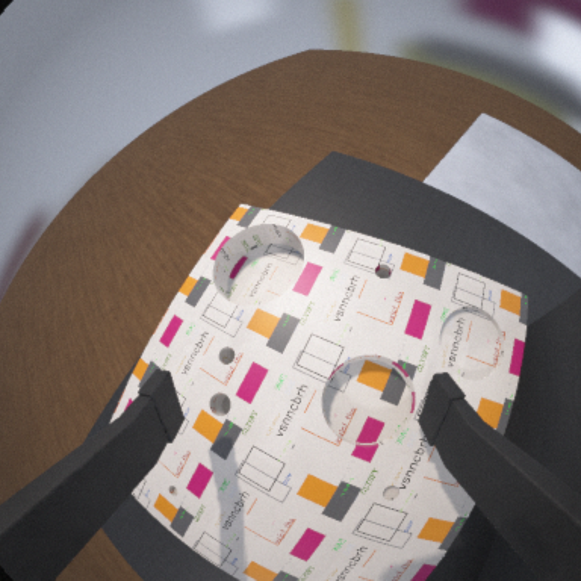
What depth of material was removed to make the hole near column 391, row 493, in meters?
0.004 metres
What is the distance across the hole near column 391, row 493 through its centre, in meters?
0.007 metres
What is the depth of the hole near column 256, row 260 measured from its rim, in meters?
0.021 metres
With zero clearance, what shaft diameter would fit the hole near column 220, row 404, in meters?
0.012 metres
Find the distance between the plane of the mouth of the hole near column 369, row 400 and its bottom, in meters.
0.011 metres
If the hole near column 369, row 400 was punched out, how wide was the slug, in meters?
0.040 metres
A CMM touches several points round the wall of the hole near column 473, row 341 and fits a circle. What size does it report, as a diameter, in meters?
0.036 metres
